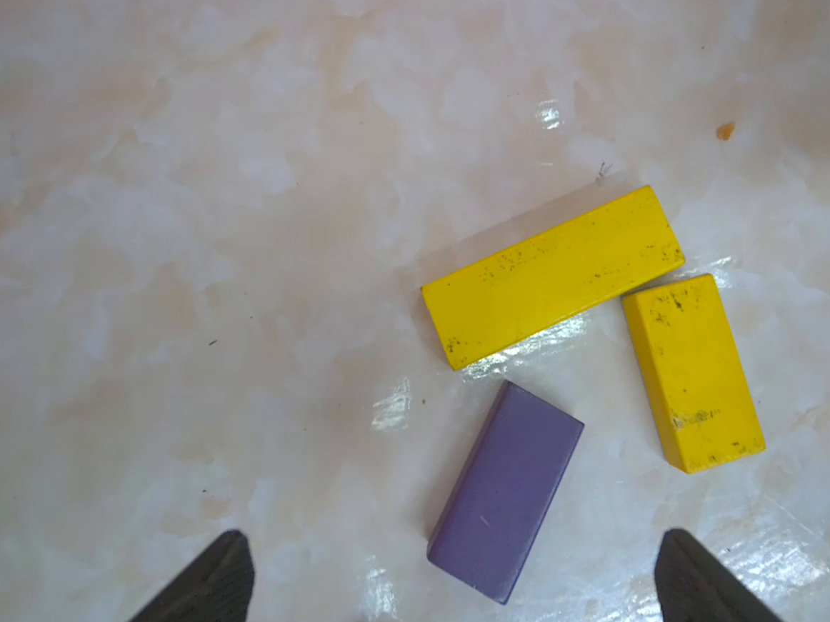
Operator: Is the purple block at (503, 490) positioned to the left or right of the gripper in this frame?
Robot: Right.
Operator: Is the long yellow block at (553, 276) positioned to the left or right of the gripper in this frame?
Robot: Right.
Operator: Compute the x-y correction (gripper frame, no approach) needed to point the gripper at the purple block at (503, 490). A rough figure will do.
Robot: Move the gripper 1 centimetre right and 4 centimetres down.
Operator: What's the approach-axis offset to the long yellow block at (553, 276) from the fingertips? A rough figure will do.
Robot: I'd say 9 centimetres.
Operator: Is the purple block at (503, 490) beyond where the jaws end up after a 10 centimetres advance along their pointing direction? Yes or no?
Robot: No
